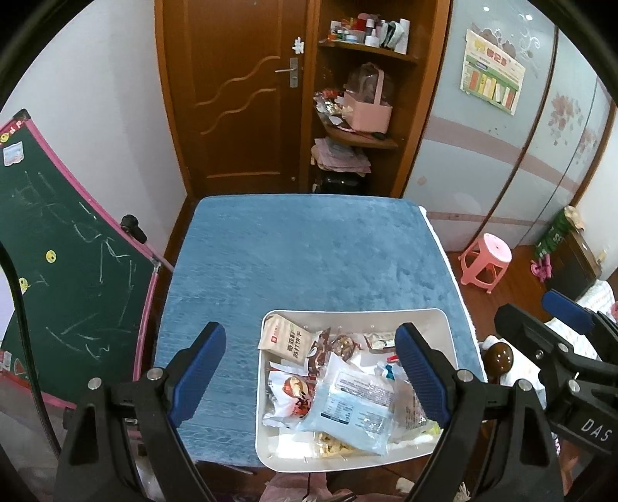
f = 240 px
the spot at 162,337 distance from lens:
38.0 cm
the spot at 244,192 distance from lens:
167.6 cm
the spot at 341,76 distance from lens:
109.6 cm
